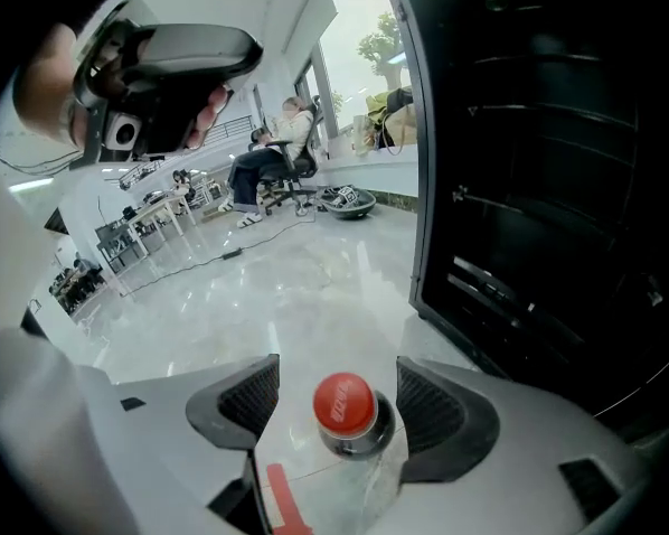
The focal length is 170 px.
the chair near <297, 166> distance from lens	140.4 centimeters
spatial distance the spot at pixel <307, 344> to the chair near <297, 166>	154.6 centimeters
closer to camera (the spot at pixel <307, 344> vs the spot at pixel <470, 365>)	The spot at pixel <470, 365>
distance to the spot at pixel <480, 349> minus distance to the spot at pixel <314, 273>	-38.6 centimeters
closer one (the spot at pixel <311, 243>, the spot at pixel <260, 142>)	The spot at pixel <311, 243>
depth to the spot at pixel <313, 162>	148.6 centimeters
